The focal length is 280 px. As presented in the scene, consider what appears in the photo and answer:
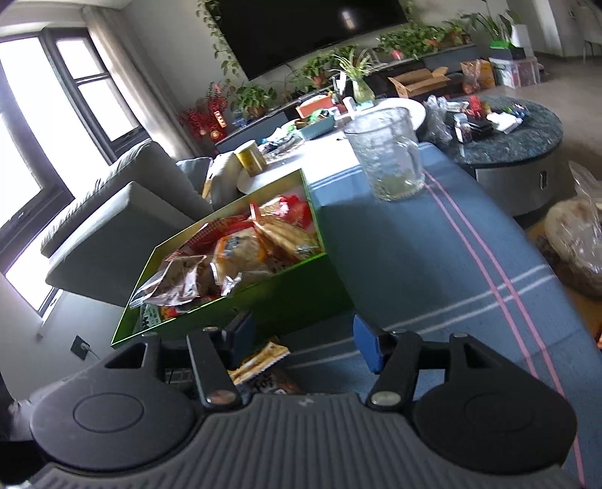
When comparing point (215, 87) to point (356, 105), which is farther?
point (215, 87)

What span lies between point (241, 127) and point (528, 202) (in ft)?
7.317

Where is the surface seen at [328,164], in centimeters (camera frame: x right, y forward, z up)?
(7.0, 76.0, 23.9)

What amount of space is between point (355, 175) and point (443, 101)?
736 millimetres

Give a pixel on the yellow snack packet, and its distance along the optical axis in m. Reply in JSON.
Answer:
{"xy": [260, 361], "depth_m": 0.201}

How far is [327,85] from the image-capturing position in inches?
80.18

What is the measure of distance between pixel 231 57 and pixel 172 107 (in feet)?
2.241

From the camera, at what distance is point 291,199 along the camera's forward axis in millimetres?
283

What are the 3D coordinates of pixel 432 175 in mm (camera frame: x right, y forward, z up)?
(171, 334, 99)

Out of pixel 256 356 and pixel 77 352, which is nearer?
pixel 256 356

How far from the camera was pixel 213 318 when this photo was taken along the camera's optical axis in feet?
0.773

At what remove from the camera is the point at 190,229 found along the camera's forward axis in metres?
0.404

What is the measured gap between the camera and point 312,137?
1.002 m

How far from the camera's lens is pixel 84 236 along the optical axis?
54.4 centimetres

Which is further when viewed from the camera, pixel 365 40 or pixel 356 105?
pixel 365 40

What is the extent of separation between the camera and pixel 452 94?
5.935 ft

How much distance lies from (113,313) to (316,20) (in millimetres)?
2602

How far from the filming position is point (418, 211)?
29.7 cm

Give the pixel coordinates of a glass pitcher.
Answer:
[388,158]
